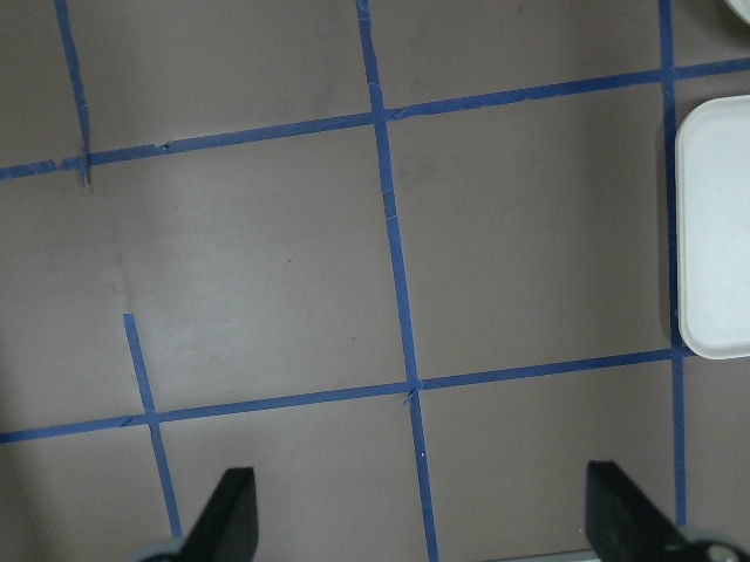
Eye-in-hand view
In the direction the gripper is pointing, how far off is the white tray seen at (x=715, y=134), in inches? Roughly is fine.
Approx. 12 in.
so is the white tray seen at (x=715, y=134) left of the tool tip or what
nope
